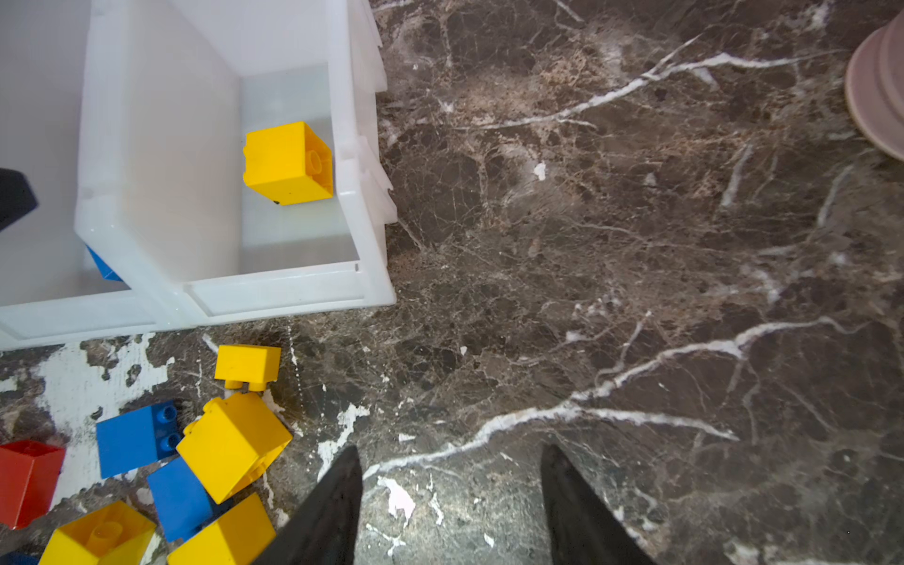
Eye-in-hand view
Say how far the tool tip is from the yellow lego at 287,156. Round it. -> roughly 18 cm
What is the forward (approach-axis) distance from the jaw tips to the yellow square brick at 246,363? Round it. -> roughly 9 cm
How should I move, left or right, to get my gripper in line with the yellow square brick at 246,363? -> left
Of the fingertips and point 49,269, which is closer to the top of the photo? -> point 49,269
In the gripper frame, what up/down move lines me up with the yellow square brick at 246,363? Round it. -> down: 4 cm
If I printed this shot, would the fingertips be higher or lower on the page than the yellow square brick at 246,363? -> lower
